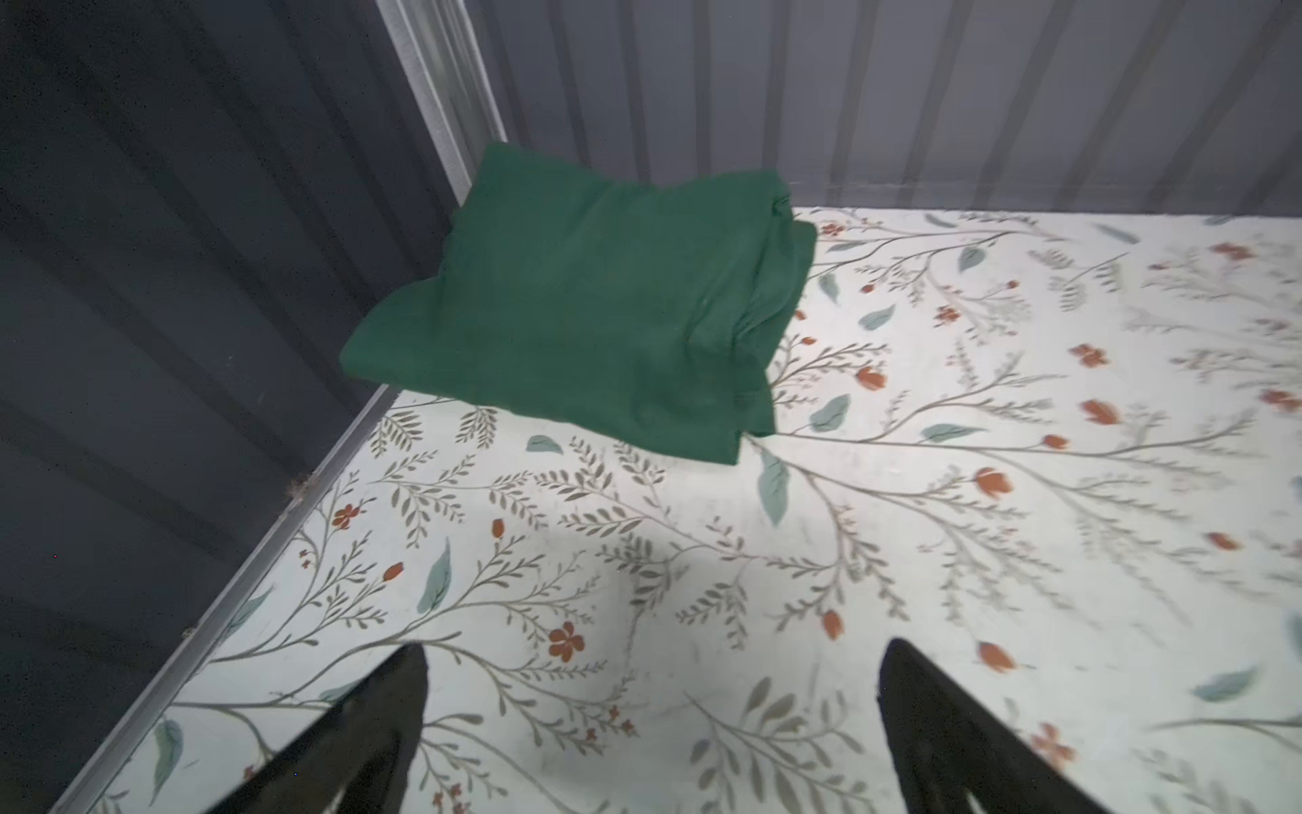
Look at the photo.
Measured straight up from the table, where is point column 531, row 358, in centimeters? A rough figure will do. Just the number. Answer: 4
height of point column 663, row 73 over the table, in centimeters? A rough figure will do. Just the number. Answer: 8
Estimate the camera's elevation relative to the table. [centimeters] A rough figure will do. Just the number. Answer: 20
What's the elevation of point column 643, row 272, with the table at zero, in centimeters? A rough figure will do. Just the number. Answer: 4
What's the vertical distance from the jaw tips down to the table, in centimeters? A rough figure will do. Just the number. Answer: 9
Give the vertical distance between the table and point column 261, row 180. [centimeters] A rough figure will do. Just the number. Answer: 10
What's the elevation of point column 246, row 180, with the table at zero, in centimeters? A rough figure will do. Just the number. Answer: 10
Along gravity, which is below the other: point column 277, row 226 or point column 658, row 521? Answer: point column 658, row 521
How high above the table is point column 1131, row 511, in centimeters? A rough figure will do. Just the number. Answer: 0
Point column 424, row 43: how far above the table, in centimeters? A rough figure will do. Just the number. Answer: 12
